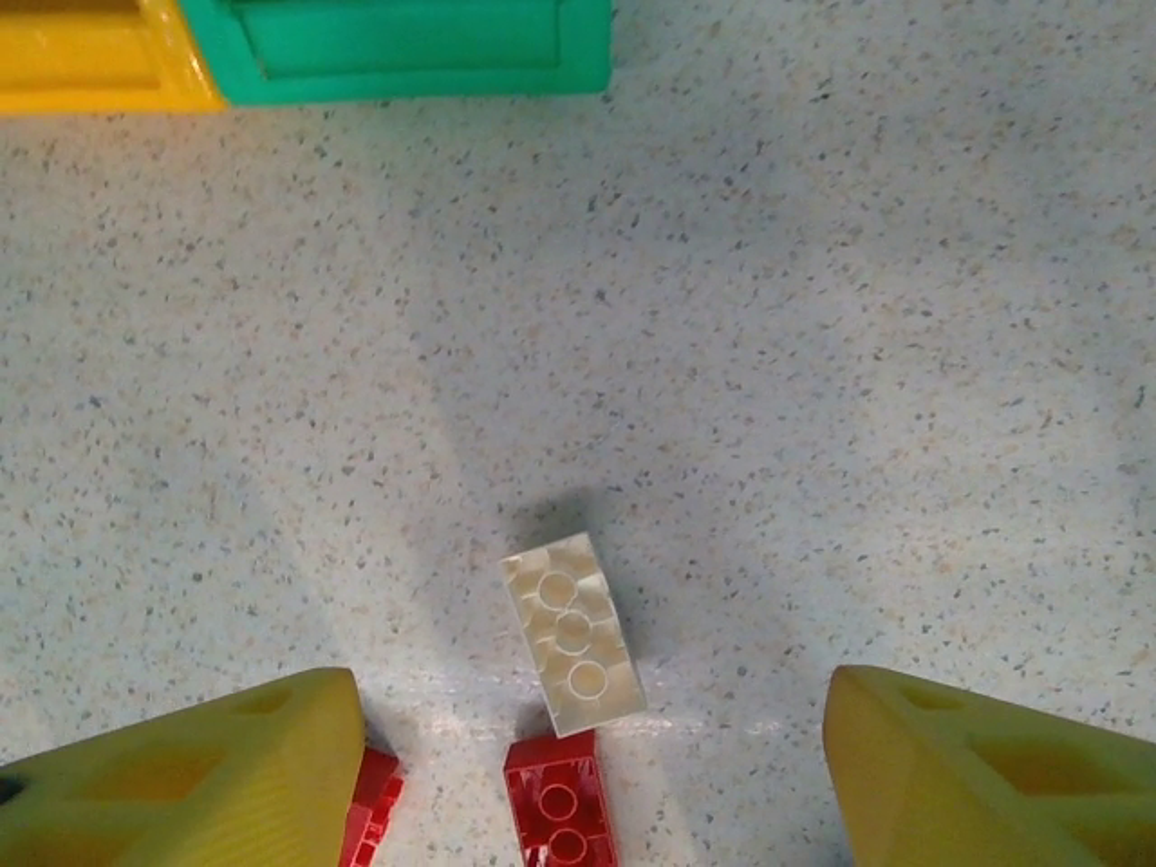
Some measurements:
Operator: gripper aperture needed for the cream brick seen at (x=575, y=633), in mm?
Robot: 31 millimetres
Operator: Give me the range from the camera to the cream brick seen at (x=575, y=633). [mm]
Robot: The camera is 236 millimetres from the cream brick seen at (x=575, y=633).
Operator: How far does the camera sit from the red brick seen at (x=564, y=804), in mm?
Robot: Roughly 241 millimetres.
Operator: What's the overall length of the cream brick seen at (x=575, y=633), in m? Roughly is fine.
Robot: It's about 0.06 metres long.
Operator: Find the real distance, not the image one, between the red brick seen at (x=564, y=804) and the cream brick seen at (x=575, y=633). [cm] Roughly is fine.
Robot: roughly 6 centimetres
